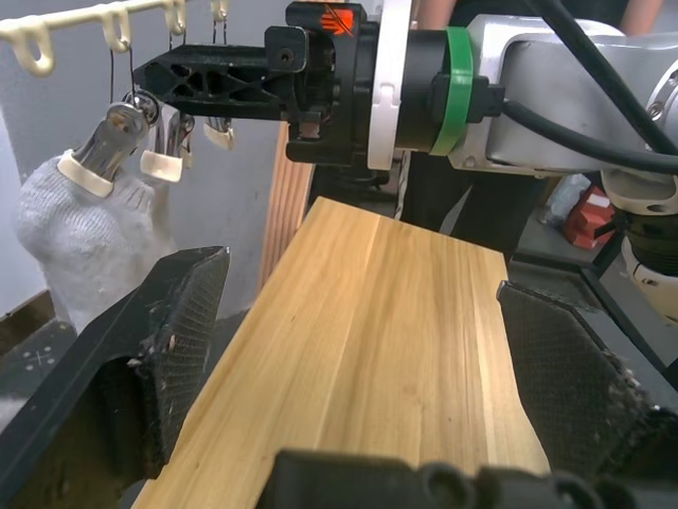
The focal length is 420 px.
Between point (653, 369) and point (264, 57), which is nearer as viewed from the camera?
point (653, 369)

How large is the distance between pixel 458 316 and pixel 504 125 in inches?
12.38

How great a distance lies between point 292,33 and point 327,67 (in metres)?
0.02

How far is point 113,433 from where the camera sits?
2.46 inches

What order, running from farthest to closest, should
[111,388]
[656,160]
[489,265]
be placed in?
[489,265] > [656,160] > [111,388]

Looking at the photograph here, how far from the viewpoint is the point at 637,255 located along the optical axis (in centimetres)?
25.0

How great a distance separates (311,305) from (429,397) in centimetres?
14.9

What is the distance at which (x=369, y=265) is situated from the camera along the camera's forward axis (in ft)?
1.65

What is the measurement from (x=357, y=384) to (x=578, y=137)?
11.04 inches

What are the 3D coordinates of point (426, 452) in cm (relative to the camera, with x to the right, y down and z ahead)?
(6.7, 15.7, 32.2)

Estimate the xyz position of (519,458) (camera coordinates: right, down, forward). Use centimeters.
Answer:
(14.0, 16.2, 32.3)

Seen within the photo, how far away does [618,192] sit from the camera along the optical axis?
0.20m

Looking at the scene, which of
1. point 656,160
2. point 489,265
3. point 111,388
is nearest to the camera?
point 111,388

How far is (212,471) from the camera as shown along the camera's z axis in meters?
0.29

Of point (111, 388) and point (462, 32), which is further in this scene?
point (462, 32)

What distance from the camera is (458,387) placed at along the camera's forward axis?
37.1 centimetres

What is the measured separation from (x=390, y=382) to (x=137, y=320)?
33.3 centimetres

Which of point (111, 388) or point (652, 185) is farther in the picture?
point (652, 185)

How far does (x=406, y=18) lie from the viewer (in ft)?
0.48

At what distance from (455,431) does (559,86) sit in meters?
0.28

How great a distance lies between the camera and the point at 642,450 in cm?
6.1

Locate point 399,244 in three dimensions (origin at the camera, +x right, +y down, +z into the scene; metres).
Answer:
(0.078, -0.007, 0.542)

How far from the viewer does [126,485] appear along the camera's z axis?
0.07 m
